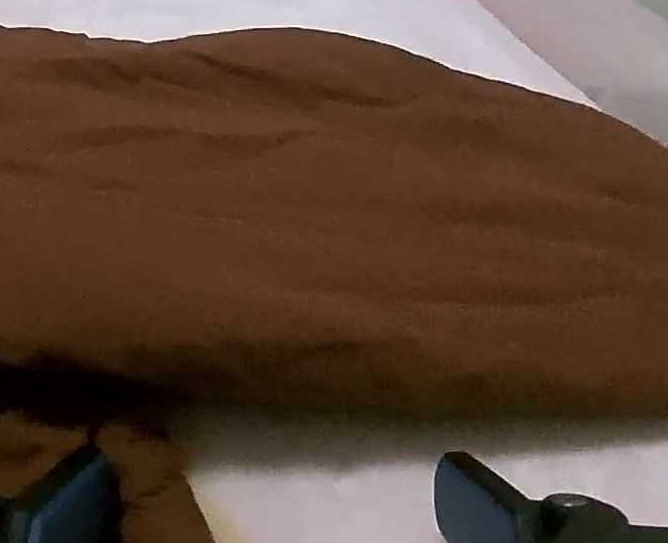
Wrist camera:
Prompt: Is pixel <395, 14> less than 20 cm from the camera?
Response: No.

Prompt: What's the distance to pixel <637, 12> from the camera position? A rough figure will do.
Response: 48 cm.

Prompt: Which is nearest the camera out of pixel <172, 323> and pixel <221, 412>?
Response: Pixel <172, 323>.

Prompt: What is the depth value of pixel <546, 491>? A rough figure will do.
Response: 17 cm.

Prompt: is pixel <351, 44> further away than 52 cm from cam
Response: No.

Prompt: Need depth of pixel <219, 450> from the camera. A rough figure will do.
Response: 17 cm.

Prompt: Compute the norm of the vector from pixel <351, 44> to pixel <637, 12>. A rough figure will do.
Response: 31 cm.

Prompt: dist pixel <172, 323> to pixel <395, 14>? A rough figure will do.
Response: 26 cm.

